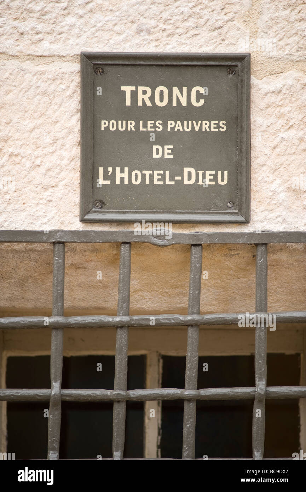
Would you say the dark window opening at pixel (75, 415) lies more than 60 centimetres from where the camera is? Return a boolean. true
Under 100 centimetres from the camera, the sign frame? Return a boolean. true
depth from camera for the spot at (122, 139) 78 centimetres
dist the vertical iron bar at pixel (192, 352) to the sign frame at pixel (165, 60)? 50 centimetres
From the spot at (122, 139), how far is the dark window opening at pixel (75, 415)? 59 centimetres
